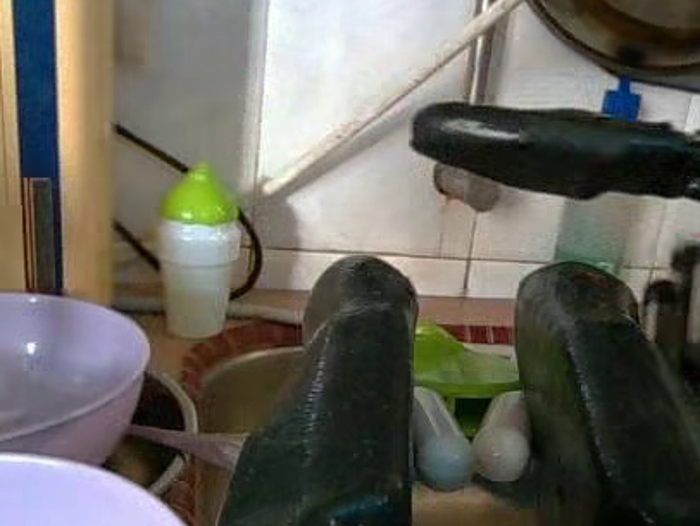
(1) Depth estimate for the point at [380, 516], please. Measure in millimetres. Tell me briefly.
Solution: Maybe 59 mm.
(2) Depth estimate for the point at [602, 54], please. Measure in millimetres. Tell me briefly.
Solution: Maybe 550 mm.
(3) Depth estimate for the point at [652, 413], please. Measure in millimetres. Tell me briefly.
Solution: Maybe 64 mm.
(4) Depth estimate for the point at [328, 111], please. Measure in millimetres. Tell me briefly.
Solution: Maybe 554 mm.
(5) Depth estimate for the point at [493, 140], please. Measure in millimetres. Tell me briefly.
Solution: Maybe 182 mm.
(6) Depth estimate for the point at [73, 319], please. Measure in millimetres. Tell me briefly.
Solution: Maybe 354 mm.
